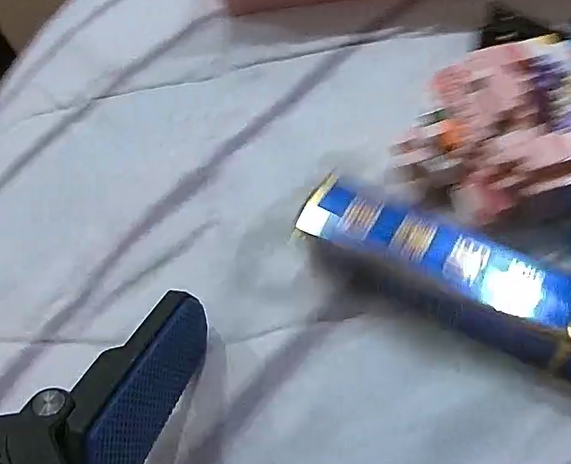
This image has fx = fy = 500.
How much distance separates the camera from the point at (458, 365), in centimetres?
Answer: 10.6 cm.
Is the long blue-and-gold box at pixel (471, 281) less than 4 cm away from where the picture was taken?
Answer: No.
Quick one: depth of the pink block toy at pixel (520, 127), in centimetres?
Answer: The pink block toy at pixel (520, 127) sits about 11.1 cm away.
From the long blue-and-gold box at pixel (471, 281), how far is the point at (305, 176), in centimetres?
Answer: Looks like 6.1 cm.
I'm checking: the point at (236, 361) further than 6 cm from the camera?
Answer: Yes.
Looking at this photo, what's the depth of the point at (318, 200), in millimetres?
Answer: Roughly 121 mm from the viewpoint.
